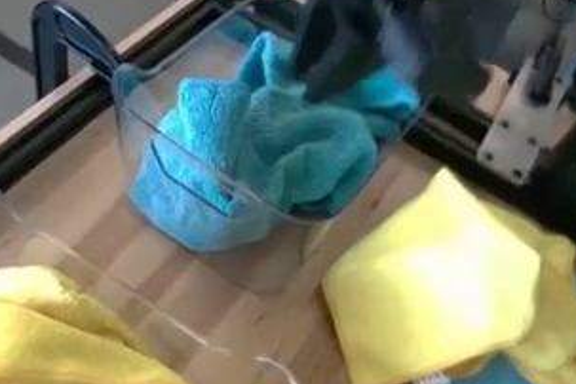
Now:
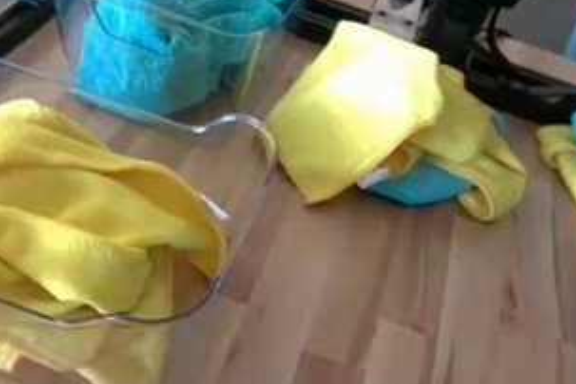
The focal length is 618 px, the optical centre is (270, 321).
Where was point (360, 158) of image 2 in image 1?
[422, 357]
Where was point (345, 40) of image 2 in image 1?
[438, 204]
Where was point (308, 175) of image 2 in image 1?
[360, 357]
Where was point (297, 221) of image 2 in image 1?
out of view
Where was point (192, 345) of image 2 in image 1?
out of view
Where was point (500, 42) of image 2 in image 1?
out of view
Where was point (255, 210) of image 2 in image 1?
out of view
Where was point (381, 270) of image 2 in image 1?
out of view
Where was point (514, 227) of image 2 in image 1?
out of view
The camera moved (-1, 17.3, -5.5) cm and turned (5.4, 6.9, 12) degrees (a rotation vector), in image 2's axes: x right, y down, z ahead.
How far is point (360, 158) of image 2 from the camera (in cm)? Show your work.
Match in image 1: (422, 357)
Lens distortion: small
Corrected for the turn = (422, 357) rotated by (-5.4, -6.9, -12) degrees = (356, 390)
Parallax in y = 390 - 158 = 232 px
Pixels from centre = 390 - 321 = 69 px
Depth = (focal length × move down - pixels from centre × move ahead) / parallax = (618 × 17.3 - 69 × (-5.5)) / 232 = (10691.4 - (-379.5)) / 232 = 11070.9 / 232 = 47.7 cm
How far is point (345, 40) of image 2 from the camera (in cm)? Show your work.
Match in image 1: (438, 204)
Lens distortion: small
Corrected for the turn = (438, 204) rotated by (-5.4, -6.9, -12) degrees = (338, 242)
Parallax in y = 242 - 40 = 202 px
Pixels from centre = 242 - 321 = -79 px
Depth = (focal length × move down - pixels from centre × move ahead) / parallax = (618 × 17.3 - (-79) × (-5.5)) / 202 = (10691.4 - 434.5) / 202 = 10256.9 / 202 = 50.8 cm
